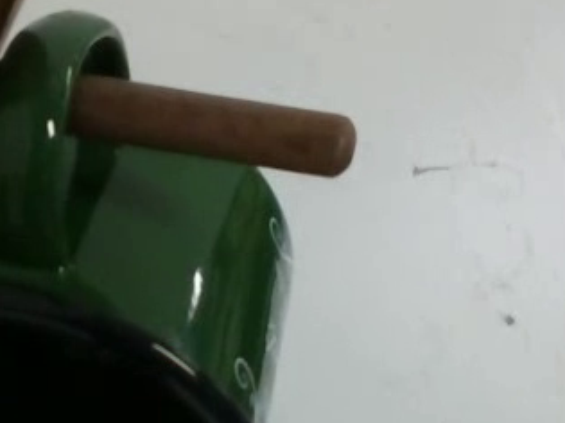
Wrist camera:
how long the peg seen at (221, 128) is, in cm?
4.4 cm end to end.
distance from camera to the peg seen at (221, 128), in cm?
About 17.0 cm.
